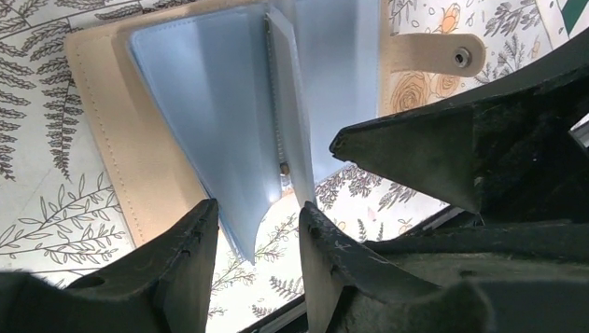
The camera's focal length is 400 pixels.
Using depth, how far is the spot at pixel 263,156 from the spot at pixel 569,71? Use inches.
4.9
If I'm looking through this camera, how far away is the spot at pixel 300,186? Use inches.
8.0
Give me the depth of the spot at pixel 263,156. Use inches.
7.6
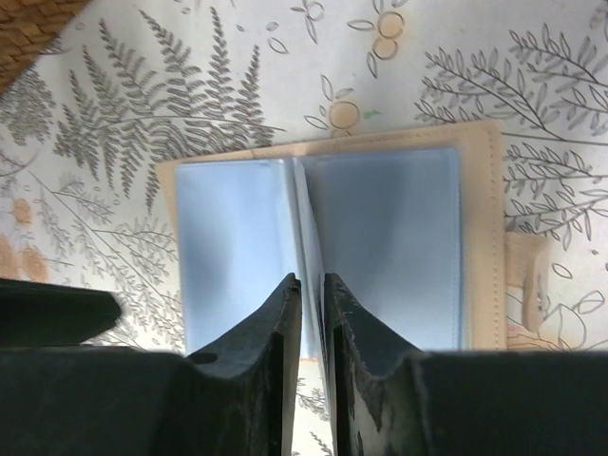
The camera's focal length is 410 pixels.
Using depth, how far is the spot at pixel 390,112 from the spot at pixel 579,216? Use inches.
3.0
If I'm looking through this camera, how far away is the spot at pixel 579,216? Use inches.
5.4
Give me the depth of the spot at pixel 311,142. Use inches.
6.9
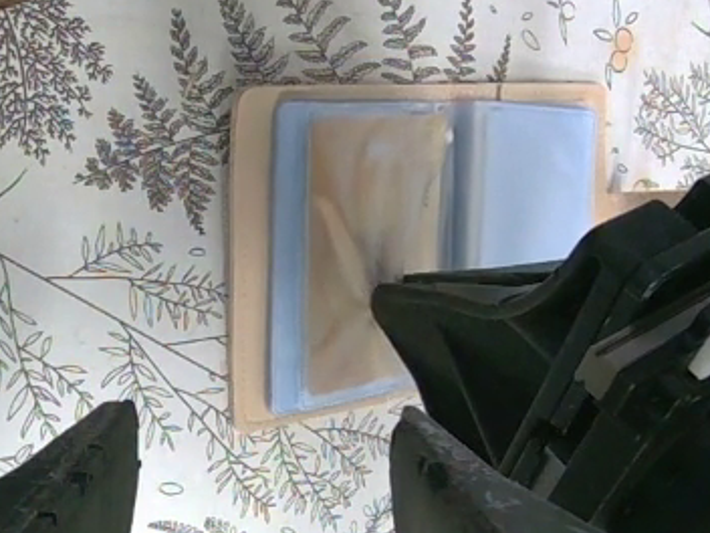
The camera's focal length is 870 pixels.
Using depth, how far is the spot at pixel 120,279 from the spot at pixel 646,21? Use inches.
9.0
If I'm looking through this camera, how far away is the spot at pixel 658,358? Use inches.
6.3
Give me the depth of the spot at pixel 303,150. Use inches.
10.4
